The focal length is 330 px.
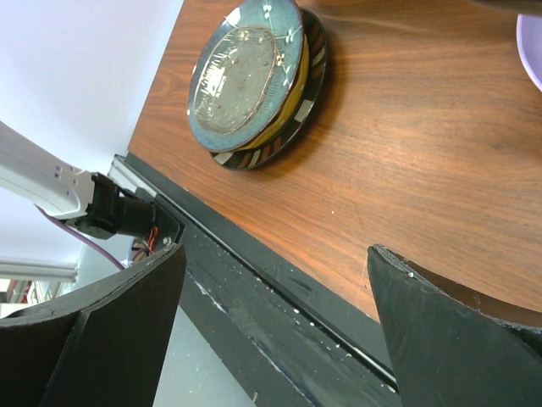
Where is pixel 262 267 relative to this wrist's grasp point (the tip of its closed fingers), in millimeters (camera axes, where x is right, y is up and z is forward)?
(-16, -52, 248)

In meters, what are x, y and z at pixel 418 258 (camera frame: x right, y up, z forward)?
(0.118, -0.041, 0.279)

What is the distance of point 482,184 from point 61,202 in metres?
0.474

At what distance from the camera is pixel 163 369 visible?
47.5 centimetres

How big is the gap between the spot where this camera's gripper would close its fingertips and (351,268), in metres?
0.189

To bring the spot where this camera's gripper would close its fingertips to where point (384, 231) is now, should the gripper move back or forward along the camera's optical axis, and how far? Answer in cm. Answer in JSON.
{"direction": "forward", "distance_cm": 15.5}

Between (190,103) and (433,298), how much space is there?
0.458 m

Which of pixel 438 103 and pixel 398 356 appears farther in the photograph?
pixel 438 103

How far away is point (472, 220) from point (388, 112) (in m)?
0.132

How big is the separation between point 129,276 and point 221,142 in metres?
0.334

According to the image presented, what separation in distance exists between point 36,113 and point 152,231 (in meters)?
0.367

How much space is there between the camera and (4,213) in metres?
0.689

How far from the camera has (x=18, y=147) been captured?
0.359 m

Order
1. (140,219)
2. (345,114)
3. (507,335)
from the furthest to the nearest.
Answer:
(140,219) > (345,114) > (507,335)

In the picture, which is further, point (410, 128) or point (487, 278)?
point (410, 128)

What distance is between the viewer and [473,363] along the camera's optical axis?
6.8 centimetres

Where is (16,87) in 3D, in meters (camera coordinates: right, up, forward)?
(-0.498, 0.230, 0.627)

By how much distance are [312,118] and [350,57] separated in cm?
7.8

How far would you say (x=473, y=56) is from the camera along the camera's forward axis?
0.925 feet

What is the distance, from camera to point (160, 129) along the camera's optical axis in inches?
26.41

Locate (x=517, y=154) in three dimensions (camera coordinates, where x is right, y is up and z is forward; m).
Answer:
(0.178, 0.040, 0.246)

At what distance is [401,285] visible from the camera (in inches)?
4.24

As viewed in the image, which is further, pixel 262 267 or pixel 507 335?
pixel 262 267

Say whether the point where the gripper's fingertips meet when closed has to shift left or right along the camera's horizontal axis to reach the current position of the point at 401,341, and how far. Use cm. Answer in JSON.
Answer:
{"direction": "right", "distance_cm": 4.2}

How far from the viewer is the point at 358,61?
0.366 meters

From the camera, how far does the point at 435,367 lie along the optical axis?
0.085m

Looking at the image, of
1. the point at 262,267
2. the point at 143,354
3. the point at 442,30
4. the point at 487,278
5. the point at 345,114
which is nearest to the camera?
the point at 143,354
